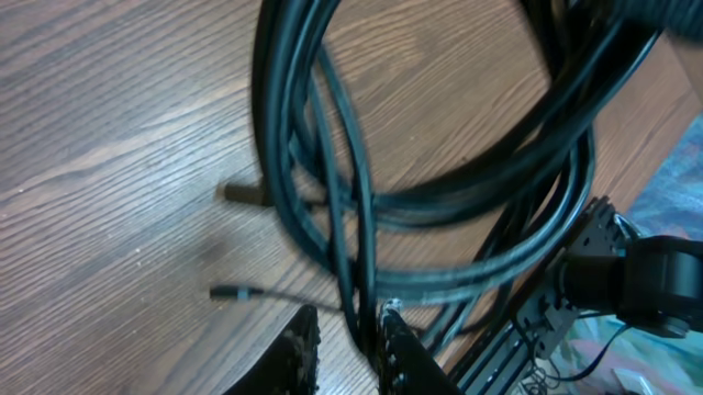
Input: Which is nearer in depth, the point at column 170, row 369 or the point at column 414, row 34?
Output: point at column 170, row 369
Input: Depth-wise, the point at column 477, row 326 or the point at column 159, row 117: which comes first?
Output: point at column 159, row 117
Input: If you measured straight from the point at column 414, row 34 to the point at column 170, row 369 with a ruler, what would you get, in millimeters?
Output: 422
Input: Depth of the point at column 138, row 277 from the viewer, in millimeters?
Output: 279
Input: What's the range from the camera to the point at column 158, row 300, in millimeters?
Output: 283
